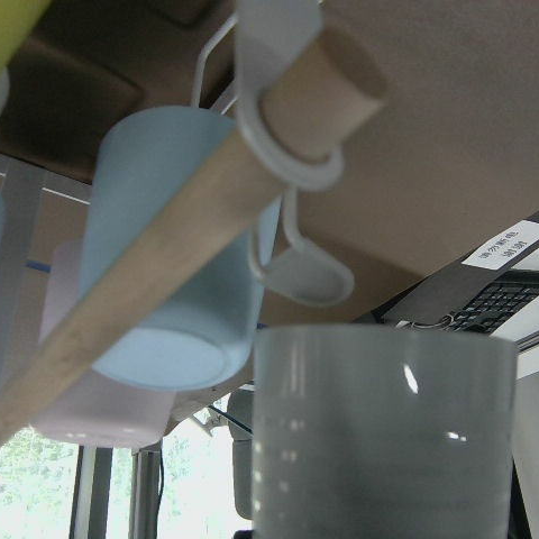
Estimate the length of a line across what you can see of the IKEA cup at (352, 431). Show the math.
Physical size ≈ 6.0 cm
Edge pixels: (253, 431), (511, 431)
Apparent size = 511 − 253 = 258 px
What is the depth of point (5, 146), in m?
0.287
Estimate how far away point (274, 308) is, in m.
0.487
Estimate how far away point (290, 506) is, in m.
0.110
